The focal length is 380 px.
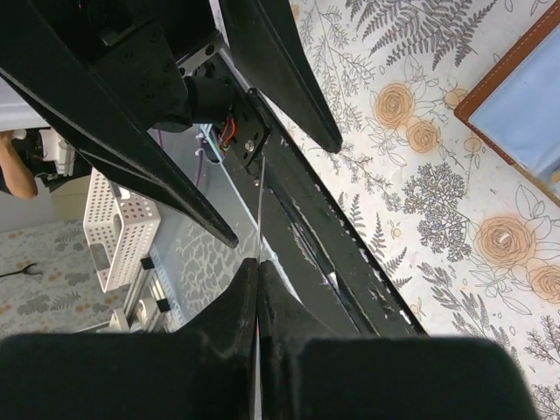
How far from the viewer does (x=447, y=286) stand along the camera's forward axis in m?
0.331

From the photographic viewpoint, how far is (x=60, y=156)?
51.73 inches

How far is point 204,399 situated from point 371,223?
0.360 m

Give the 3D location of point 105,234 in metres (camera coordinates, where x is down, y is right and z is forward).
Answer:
(0.066, -0.462, 0.975)

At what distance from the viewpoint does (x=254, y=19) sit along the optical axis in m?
0.145

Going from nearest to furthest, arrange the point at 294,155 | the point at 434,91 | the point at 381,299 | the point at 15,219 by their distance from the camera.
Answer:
1. the point at 434,91
2. the point at 381,299
3. the point at 294,155
4. the point at 15,219

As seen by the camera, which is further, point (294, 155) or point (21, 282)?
point (21, 282)

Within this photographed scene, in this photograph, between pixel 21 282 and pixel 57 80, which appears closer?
pixel 57 80

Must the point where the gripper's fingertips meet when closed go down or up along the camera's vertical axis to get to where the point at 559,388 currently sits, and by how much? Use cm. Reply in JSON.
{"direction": "down", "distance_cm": 10.8}

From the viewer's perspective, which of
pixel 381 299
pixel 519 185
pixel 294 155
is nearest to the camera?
pixel 519 185

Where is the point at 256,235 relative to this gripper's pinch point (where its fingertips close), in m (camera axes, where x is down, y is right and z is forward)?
(0.016, -0.025, 0.377)

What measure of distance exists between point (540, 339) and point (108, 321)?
207.0cm

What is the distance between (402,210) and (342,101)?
5.00 inches

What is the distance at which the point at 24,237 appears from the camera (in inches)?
80.21

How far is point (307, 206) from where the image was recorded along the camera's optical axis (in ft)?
1.468

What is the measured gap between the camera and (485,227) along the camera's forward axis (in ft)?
0.991

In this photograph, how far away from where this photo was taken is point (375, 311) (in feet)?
1.280

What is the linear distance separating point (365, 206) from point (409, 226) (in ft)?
0.166

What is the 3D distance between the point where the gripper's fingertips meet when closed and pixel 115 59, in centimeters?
10.0

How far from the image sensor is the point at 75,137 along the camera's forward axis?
0.148m

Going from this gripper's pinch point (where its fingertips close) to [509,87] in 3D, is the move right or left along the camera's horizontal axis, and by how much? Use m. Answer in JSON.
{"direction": "right", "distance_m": 0.161}

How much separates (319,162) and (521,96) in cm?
20.6

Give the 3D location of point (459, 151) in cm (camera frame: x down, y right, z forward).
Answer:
(-4.7, 14.4, 31.0)

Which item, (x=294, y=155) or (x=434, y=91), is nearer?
(x=434, y=91)

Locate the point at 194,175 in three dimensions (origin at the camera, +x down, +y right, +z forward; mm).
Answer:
(-59, -146, 639)

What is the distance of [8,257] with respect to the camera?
1.947 meters

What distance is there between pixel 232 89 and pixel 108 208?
56.4 centimetres
